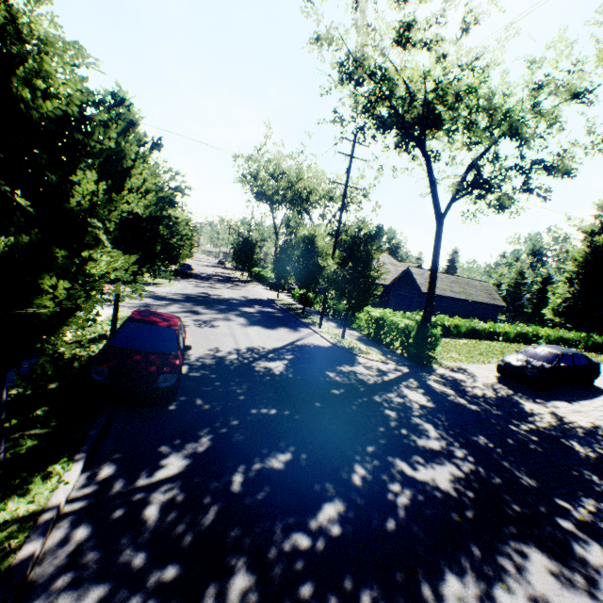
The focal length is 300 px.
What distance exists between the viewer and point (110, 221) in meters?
3.99

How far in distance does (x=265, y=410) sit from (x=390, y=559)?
14.1 ft

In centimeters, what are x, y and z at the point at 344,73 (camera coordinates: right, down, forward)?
(280, -1488, 1972)

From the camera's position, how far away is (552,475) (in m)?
7.11

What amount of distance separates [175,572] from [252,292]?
30.8 m

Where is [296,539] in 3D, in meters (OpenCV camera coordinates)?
(-0.07, 3.41, 4.32)

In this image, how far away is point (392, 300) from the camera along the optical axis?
33.5 meters

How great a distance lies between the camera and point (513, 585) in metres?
4.18

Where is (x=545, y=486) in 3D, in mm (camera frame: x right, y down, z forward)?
(5349, 4066, 6621)

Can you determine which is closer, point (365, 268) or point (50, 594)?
point (50, 594)

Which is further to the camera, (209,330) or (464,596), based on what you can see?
(209,330)

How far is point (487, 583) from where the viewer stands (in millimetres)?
4145

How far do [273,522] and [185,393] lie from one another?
4.50m

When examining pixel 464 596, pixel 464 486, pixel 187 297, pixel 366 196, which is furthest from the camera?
pixel 366 196

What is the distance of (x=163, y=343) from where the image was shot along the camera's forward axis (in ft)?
25.8

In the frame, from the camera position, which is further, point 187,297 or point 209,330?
point 187,297

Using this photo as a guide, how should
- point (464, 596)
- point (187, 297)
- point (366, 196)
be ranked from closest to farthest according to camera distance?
point (464, 596)
point (187, 297)
point (366, 196)

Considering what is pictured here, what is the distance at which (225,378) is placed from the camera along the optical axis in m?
9.45

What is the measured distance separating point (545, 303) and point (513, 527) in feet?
229

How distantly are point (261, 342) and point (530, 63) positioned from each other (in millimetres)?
23318

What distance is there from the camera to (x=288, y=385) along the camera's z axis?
9.70m

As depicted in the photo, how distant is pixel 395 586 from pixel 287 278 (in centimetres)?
2731

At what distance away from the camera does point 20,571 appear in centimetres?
325
